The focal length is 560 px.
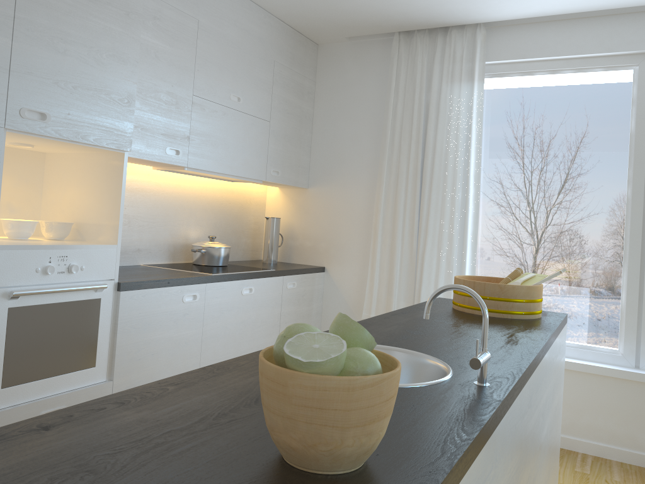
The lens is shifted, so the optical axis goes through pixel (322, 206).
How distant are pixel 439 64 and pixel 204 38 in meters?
1.64

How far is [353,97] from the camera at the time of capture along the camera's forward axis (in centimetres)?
428

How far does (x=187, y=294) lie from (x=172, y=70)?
1.22m

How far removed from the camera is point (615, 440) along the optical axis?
3.32 m

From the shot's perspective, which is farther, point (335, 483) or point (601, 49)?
point (601, 49)

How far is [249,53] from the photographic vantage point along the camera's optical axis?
3.66 m

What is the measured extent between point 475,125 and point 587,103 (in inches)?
27.7

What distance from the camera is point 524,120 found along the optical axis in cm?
377

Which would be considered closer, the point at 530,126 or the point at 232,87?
the point at 232,87

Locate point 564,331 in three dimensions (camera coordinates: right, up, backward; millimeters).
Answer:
(1064, -549, -2448)

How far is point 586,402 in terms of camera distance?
341 cm

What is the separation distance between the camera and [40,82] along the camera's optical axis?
2149mm

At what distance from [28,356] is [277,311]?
5.81ft

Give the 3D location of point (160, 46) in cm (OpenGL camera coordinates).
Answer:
(-86, 85, -296)

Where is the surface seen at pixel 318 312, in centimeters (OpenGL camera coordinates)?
(-3, -81, -424)

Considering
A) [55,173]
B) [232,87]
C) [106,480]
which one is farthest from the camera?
[232,87]

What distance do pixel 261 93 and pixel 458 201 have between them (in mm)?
1525

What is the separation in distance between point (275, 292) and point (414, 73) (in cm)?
182

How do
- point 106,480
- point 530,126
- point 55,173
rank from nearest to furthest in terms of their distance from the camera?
point 106,480
point 55,173
point 530,126

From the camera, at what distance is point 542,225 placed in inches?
145

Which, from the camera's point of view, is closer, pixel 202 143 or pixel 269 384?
pixel 269 384

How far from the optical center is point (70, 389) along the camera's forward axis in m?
2.36

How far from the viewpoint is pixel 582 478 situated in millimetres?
3028
